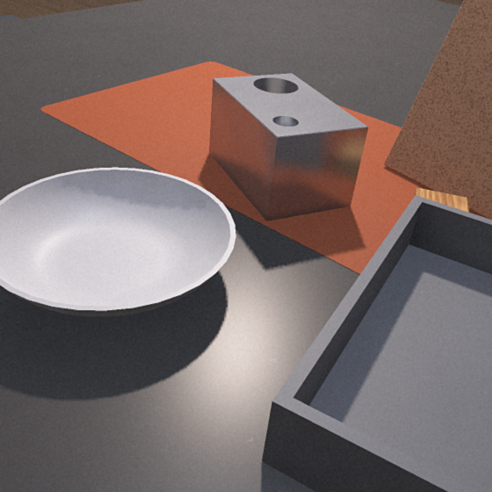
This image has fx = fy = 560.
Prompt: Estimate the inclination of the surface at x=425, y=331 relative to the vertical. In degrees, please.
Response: 90°

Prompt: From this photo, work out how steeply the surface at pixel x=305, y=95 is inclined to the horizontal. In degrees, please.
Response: 0°

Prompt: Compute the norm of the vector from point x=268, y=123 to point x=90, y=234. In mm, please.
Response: 134 millimetres

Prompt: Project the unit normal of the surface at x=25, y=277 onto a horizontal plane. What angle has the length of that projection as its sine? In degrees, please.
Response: 33°

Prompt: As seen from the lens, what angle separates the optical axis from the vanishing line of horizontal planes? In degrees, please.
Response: 35°

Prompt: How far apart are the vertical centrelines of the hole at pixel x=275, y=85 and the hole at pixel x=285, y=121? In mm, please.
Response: 68 millimetres

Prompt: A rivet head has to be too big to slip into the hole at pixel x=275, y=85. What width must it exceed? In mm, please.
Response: 35 millimetres

